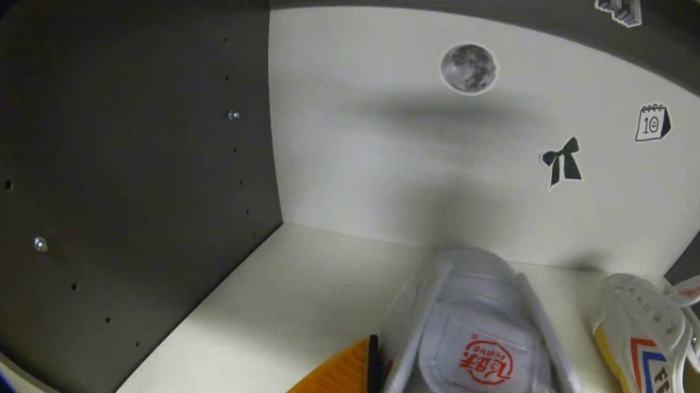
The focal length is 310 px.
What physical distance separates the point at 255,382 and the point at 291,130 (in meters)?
0.213

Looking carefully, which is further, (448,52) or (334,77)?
(334,77)

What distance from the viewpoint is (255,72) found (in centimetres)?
20.7

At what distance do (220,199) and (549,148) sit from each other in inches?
9.89

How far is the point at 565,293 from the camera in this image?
21.3 centimetres

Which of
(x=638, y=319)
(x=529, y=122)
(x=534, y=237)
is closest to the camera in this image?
(x=638, y=319)

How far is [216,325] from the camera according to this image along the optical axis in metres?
0.174

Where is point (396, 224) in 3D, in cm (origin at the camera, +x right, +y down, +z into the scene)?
(4.4, 3.0, 28.1)

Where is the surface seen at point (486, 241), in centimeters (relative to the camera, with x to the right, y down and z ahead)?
(13.0, 4.9, 26.5)

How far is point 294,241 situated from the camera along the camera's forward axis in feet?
0.939

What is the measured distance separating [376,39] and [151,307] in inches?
9.54

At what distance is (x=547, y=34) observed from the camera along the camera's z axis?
0.465 ft

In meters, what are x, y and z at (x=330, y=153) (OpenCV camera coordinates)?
(-0.017, -0.041, 0.251)

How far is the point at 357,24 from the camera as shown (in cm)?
17.8

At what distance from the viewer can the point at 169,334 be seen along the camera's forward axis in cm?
15.7

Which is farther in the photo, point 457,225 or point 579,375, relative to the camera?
point 457,225

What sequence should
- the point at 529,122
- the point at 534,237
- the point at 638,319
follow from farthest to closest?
1. the point at 534,237
2. the point at 529,122
3. the point at 638,319

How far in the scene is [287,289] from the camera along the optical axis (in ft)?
0.722

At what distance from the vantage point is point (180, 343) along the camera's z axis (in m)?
0.152

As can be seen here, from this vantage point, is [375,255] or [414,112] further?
[375,255]

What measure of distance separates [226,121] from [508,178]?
0.725 feet

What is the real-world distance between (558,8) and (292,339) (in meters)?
0.307

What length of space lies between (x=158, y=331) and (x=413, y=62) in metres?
0.262
